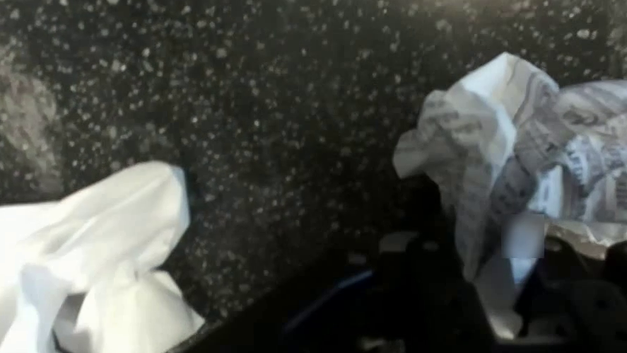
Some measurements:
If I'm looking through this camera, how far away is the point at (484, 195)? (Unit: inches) The point at (484, 195) sits about 4.9 in away.
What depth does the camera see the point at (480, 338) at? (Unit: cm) I'd say 8.6 cm.
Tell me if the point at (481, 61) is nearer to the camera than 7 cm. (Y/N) N
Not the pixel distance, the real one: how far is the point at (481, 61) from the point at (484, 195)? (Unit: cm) Estimated: 5.1 cm.
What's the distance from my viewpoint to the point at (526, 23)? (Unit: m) It's 0.150 m away.
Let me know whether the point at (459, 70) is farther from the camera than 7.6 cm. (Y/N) Y
